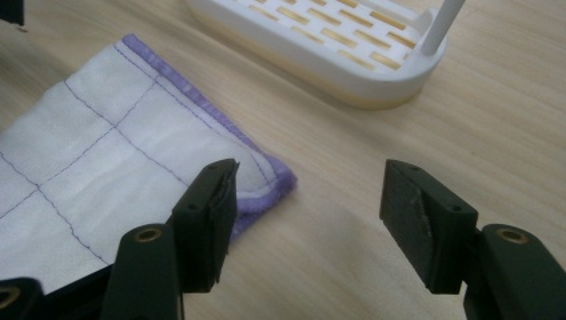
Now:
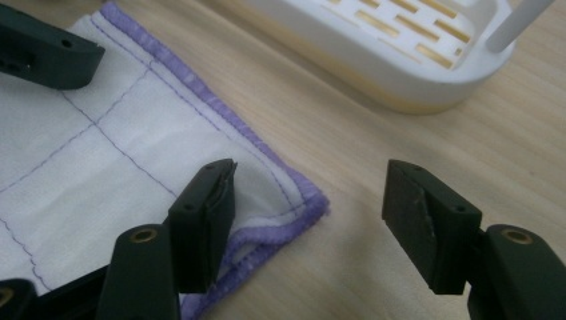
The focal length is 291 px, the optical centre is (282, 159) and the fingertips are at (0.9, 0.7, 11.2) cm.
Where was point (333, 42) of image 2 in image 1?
[300, 55]
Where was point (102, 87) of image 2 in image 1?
[119, 97]
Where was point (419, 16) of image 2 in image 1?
[374, 30]
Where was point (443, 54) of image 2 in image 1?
[393, 58]
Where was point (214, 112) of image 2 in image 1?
[207, 114]
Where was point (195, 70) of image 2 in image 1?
[191, 81]
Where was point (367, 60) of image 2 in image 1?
[327, 68]
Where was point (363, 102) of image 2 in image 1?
[331, 102]
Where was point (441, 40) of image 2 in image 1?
[392, 48]
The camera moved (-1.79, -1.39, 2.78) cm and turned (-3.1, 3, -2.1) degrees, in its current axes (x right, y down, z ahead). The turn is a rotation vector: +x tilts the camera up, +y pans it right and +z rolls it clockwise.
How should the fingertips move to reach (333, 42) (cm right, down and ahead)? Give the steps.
Same point in image 1: (300, 55)
Lens distortion: small
Corrected for the turn = (300, 55) rotated by (3.1, -3, 2.1) degrees = (289, 38)
Shift in x = 289 - 333 = -44 px
Pixels from centre = 289 - 282 = 7 px
Depth = (focal length * move right - pixels from centre * move ahead) / shift = (291 * (-1.79) - 7 * 2.78) / (-44) = (-520.89 - 19.46) / (-44) = -540.35 / (-44) = 12.3 cm
Right of the camera = (x - centre x) * depth / focal length = (333 - 282) * 12.3 / 291 = 2.2 cm
Down from the camera = (y - centre y) * depth / focal length = (42 - 159) * 12.3 / 291 = -4.9 cm
Offset = (right, down, depth) - fingertips = (2.2, -4.9, 12.3) - (0.9, 0.7, 11.2) = (1.3, -5.6, 1.1) cm
Between the fingers? no
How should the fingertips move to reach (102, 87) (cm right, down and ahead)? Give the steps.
Same point in image 1: (119, 97)
Lens distortion: small
Corrected for the turn = (119, 97) rotated by (3.1, -3, 2.1) degrees = (99, 72)
Shift in y = 72 - 87 = -15 px
Pixels from centre = 72 - 159 = -87 px
Depth = (focal length * move down - pixels from centre * move ahead) / shift = (291 * (-1.39) - (-87) * 2.78) / (-15) = (-404.49 - (-241.86)) / (-15) = -162.63 / (-15) = 10.8 cm
Right of the camera = (x - centre x) * depth / focal length = (102 - 282) * 10.8 / 291 = -6.7 cm
Down from the camera = (y - centre y) * depth / focal length = (87 - 159) * 10.8 / 291 = -2.7 cm
Offset = (right, down, depth) - fingertips = (-6.7, -2.7, 10.8) - (0.9, 0.7, 11.2) = (-7.6, -3.4, -0.4) cm
Between the fingers? no
